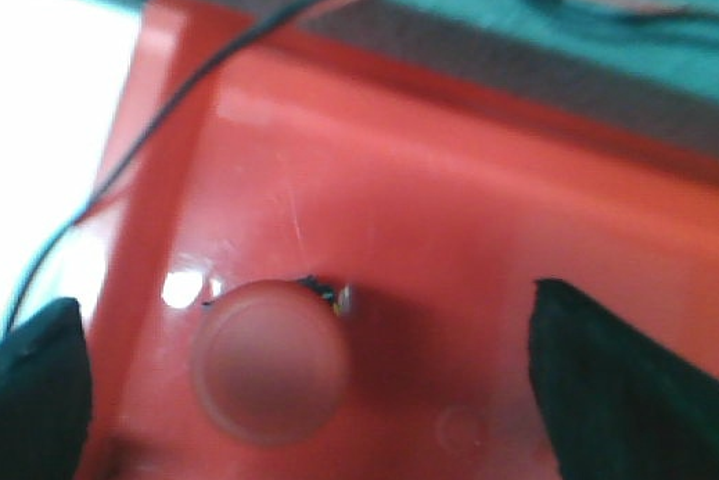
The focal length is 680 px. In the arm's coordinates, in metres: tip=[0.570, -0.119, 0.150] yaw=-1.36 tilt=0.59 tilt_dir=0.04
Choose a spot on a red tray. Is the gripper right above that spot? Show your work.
Red tray: pixel (340, 164)
Where the gripper would land: (298, 335)
Gap right in the picture ≈ 0.022 m
Gap up in the picture ≈ 0.056 m
Picture right, in the arm's axes = (cos(yaw), sin(yaw)) = (cos(-1.36), sin(-1.36)) = (0.209, -0.978)
Picture up, in the arm's axes = (-sin(yaw), cos(yaw)) = (0.978, 0.209)
Move = gap right × picture right + gap up × picture up = 0.022 × (0.209, -0.978) + 0.056 × (0.978, 0.209) = (0.059, -0.010) m
Target = tip + move = (0.570, -0.119) + (0.059, -0.010) = (0.629, -0.129) m
Distance to move = √(0.059² + (-0.010)²) = 0.060 m
Lined up (within 0.02 m)? 0.060 ≥ 0.02, so no
